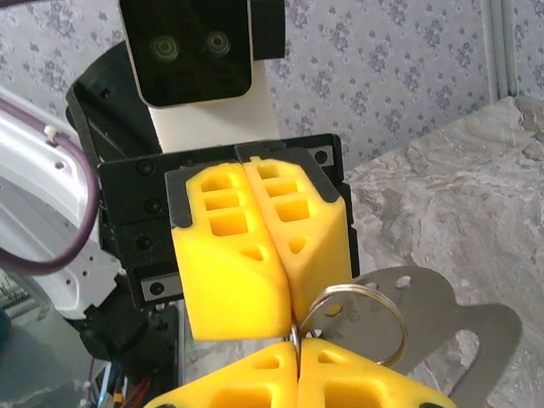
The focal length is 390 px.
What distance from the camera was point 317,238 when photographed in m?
0.101

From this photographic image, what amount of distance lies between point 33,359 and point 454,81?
92.9 centimetres

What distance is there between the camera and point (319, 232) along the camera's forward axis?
4.07 inches

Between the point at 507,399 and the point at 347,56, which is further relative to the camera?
the point at 347,56

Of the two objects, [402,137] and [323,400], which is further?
[402,137]

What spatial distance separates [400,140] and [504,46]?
262mm

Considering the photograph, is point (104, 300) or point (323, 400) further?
point (104, 300)

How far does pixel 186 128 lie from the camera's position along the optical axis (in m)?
0.165

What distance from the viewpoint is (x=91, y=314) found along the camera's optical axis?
1.436 ft

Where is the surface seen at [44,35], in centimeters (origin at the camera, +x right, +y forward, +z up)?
(-34.7, 62.0, 25.7)

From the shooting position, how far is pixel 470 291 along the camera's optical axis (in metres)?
0.437

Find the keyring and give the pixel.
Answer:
(357, 286)

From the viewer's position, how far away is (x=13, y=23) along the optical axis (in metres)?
0.607

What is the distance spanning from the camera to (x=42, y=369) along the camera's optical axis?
0.634m

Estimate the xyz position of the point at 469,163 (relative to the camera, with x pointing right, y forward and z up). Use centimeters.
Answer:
(32.6, 63.1, 6.7)

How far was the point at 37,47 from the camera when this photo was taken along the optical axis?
625 mm

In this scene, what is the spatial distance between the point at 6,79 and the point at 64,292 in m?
0.405

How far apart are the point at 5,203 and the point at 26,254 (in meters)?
0.054
